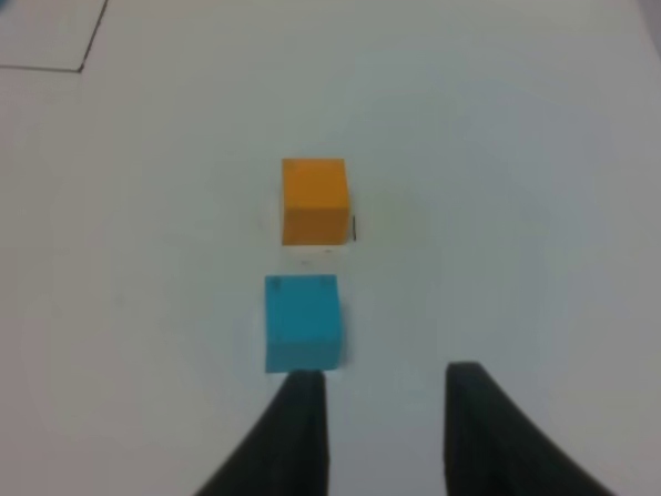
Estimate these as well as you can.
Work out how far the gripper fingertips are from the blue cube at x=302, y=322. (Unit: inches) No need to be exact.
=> 10
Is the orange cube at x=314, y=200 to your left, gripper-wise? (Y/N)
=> Y
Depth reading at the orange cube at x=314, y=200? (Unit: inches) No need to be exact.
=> 16
